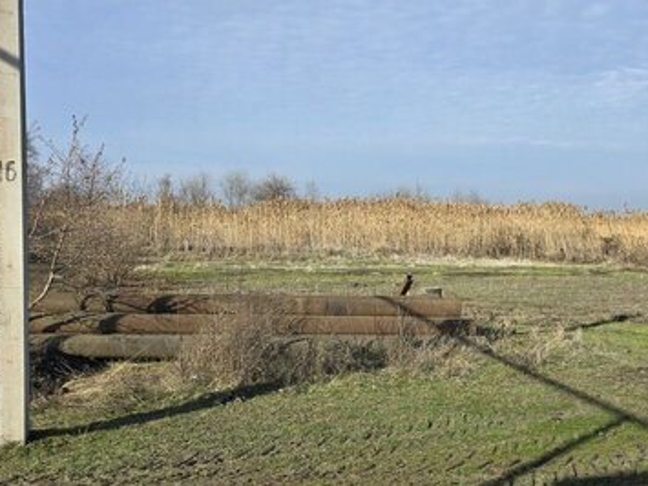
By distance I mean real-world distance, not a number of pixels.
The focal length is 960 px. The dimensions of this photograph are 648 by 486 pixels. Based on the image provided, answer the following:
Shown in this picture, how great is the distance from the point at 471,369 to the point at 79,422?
13.8 feet

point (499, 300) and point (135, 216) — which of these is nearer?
point (499, 300)

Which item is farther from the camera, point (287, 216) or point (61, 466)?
point (287, 216)

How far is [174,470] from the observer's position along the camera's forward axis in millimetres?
6821

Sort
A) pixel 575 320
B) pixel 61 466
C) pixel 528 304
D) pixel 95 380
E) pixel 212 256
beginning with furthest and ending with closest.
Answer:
1. pixel 212 256
2. pixel 528 304
3. pixel 575 320
4. pixel 95 380
5. pixel 61 466

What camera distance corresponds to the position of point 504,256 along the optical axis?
37.5 meters

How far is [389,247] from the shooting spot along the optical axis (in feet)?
123

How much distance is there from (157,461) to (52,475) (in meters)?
0.72

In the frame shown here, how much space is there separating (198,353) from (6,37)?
3.86 m

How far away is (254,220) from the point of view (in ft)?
125

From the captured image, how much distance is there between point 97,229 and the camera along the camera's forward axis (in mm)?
17524

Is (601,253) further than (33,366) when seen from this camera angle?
Yes

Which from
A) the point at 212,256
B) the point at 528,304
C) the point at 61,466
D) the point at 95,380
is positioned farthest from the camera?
the point at 212,256

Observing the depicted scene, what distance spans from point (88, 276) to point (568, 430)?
13257 mm

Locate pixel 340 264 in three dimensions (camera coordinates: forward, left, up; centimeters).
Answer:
(3211, -56, -70)

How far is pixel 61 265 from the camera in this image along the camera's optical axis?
56.9ft

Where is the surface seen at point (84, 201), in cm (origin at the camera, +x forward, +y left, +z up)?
(1363, 325, 56)

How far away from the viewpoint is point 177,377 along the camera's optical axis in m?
9.93

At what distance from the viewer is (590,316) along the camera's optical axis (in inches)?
635

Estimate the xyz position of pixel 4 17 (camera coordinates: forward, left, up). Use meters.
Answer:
(7.26, 2.30, 1.63)

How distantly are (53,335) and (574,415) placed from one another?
19.5ft

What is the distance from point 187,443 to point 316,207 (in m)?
32.5

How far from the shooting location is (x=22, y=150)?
7.31m
